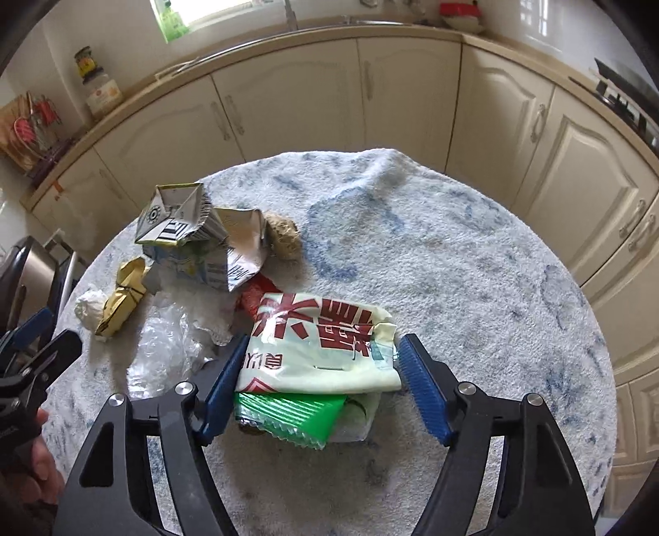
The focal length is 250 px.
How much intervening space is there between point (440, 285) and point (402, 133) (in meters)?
0.912

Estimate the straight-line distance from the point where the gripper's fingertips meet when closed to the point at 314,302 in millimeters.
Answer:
25

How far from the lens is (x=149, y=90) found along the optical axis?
46.8cm

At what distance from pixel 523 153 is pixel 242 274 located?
94.0cm

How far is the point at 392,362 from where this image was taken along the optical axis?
0.108 metres

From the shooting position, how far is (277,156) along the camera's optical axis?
0.782ft

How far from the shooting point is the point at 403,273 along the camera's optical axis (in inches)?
5.99

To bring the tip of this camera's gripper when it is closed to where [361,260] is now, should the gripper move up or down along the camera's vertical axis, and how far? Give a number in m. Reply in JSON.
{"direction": "up", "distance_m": 0.043}

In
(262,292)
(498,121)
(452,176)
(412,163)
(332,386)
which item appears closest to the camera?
(332,386)

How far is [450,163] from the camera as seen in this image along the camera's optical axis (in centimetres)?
101.9

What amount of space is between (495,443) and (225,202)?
26.9 centimetres

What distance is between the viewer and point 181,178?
0.719 meters

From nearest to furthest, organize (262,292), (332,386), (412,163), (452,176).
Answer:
(332,386)
(262,292)
(412,163)
(452,176)

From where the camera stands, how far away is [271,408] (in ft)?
0.266

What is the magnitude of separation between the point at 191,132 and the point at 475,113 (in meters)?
1.006

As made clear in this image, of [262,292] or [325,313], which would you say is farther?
[262,292]

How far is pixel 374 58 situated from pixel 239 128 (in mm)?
477

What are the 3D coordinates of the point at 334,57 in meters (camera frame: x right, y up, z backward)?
(0.031, 0.624, -0.550)

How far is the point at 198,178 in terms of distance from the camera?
2.457 ft

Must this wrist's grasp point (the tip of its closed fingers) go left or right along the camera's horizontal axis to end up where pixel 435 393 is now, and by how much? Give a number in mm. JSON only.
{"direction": "right", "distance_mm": 37}

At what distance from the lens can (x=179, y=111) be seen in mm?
541

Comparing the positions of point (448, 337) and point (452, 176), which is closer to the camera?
point (448, 337)

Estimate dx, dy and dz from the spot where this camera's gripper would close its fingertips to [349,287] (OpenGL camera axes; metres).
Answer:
(0.015, 0.026, -0.024)

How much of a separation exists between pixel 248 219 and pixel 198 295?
0.191ft

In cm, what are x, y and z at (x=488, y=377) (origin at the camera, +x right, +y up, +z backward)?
(9.1, -5.9, -11.0)

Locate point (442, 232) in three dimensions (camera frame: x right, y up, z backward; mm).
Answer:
(83, 26, -163)

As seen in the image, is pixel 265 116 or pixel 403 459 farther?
pixel 265 116
